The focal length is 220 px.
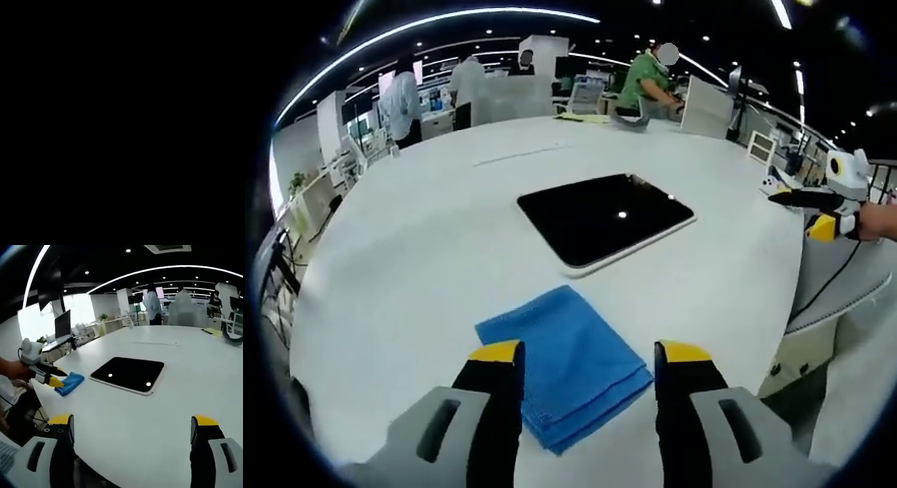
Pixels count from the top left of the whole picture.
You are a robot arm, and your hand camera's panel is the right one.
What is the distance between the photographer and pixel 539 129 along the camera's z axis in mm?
681

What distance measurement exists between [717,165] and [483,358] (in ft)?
2.565

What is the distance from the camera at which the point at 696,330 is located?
0.542 ft

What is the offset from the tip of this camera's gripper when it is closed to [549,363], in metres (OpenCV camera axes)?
(-0.021, 0.026, 0.005)

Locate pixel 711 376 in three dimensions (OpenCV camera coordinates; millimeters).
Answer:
(53, 53, 66)

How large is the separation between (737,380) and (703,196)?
0.343 m

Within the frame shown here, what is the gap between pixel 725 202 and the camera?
0.365m

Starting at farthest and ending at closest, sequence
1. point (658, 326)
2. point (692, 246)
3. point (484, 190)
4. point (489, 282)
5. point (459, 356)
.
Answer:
point (484, 190) → point (692, 246) → point (489, 282) → point (658, 326) → point (459, 356)

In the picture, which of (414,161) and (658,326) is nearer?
(658,326)

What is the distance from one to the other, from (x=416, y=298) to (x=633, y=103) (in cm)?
173.4

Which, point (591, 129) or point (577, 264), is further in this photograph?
point (591, 129)

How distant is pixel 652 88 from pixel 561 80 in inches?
123.99

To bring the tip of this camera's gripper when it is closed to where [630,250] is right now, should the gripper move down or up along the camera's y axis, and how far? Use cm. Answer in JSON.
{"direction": "up", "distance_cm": 4.9}

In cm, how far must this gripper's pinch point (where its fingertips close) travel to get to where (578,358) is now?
2.6

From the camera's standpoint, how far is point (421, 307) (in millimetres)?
158

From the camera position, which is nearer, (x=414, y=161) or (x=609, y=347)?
(x=609, y=347)

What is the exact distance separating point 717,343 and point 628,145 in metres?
0.577

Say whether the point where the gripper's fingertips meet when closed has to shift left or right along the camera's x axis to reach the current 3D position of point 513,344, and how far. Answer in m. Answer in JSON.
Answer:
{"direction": "left", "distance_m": 0.033}

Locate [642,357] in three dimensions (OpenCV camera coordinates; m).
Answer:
(0.045, 0.084, 0.148)

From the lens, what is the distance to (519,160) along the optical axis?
0.430 m

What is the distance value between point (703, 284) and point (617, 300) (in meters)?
0.101

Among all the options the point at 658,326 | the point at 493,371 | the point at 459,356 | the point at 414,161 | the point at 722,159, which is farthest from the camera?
the point at 722,159

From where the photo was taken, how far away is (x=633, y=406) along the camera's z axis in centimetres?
11.9

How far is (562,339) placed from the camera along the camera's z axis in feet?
0.471

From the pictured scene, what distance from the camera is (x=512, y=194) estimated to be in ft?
1.025

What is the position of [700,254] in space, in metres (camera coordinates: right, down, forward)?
(0.145, 0.006, 0.241)

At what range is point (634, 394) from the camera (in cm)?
12.0
